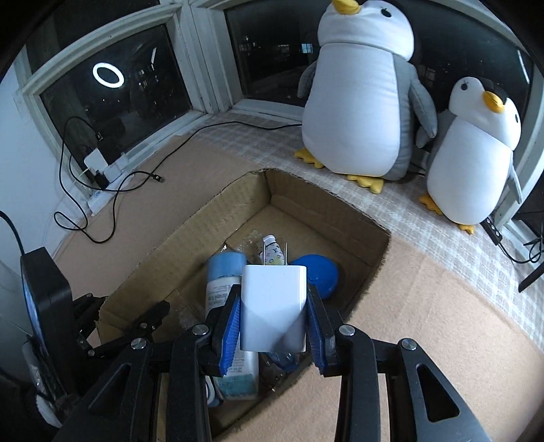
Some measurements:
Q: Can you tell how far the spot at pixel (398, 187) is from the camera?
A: Approximately 10.8 inches.
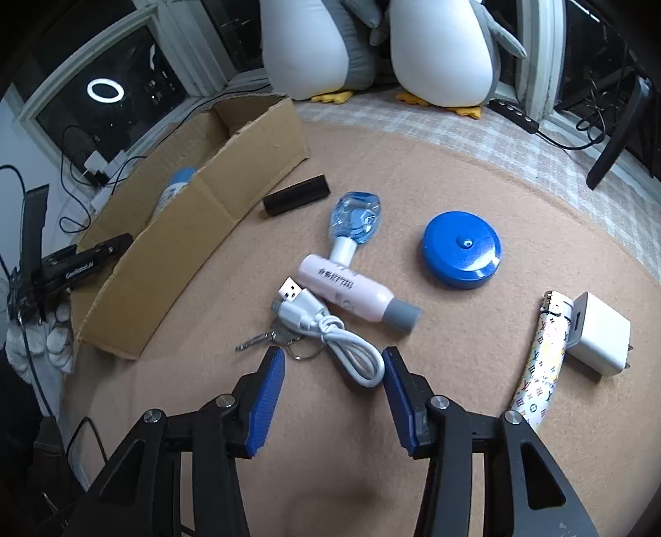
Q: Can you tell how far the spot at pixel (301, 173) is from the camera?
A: Approximately 8.3 inches.
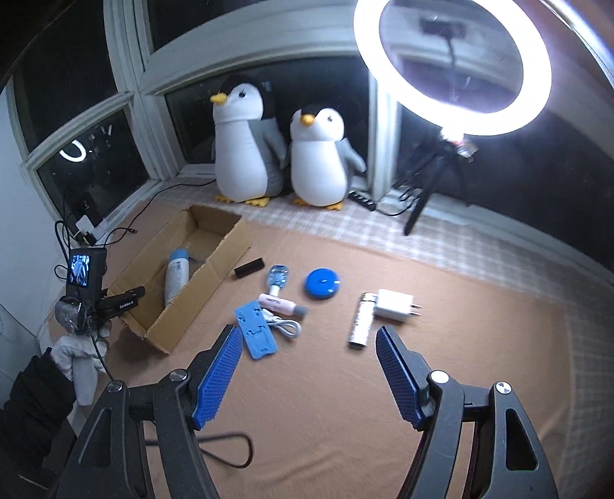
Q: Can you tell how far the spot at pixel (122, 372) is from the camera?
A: Approximately 10.9 inches.
